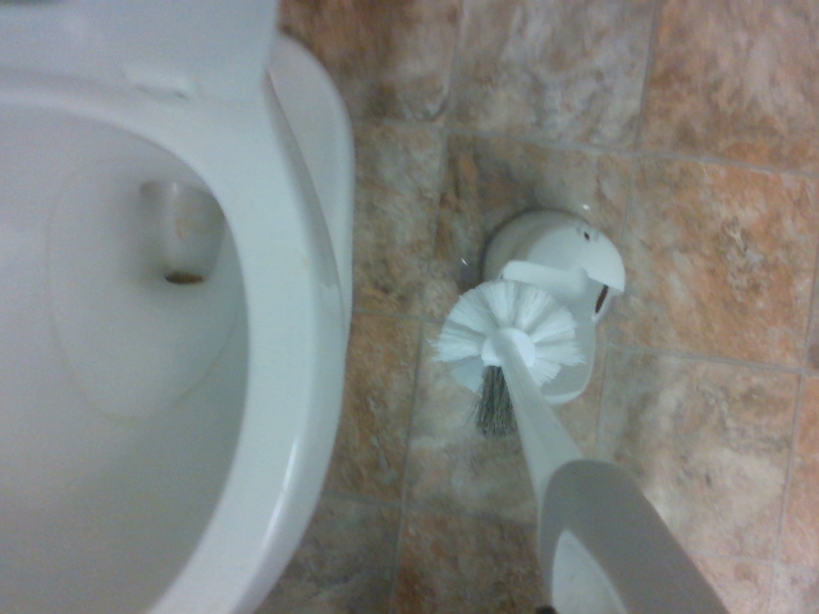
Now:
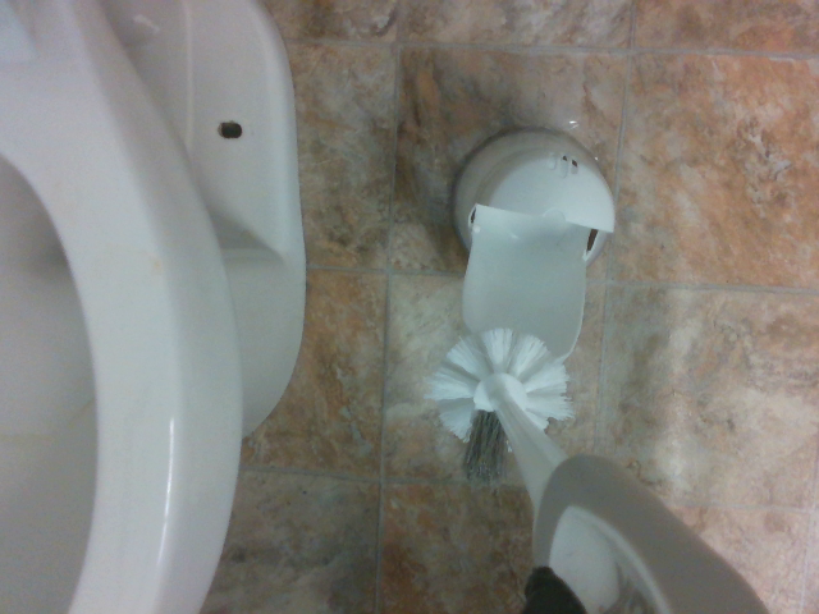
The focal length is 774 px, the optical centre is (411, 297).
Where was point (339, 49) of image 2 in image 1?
[397, 131]
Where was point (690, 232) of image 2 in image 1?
[680, 307]
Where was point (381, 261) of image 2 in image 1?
[418, 310]
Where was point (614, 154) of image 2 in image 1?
[619, 237]
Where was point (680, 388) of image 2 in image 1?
[666, 441]
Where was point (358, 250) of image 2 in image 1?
[399, 298]
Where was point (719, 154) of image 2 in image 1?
[706, 244]
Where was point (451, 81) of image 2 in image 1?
[488, 165]
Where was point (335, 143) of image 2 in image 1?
[386, 207]
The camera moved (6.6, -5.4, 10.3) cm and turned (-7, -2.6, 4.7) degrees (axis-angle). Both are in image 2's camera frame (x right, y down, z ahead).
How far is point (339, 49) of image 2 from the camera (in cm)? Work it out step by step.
Match in image 1: (397, 131)
Lens distortion: small
Without the rotation = (397, 131) rotated by (7, 2.6, -4.7) degrees = (414, 29)
Shift in x = 414 - 339 = 75 px
Pixels from centre = 414 - 411 = 3 px
Depth = (focal length * move right - pixels from centre * move ahead) / shift = (774 * 6.6 - 3 * 10.3) / 75 = (5108.4 - 30.9) / 75 = 5077.5 / 75 = 67.7 cm
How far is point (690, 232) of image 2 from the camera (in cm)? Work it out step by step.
Match in image 1: (680, 307)
Lens distortion: small
Without the rotation = (680, 307) rotated by (7, 2.6, -4.7) degrees = (718, 187)
Shift in y = 187 - 232 = -45 px
Pixels from centre = 187 - 297 = -110 px
Depth = (focal length * move down - pixels from centre * move ahead) / shift = (774 * (-5.4) - (-110) * 10.3) / (-45) = (-4179.6 - (-1133)) / (-45) = -3046.6 / (-45) = 67.7 cm
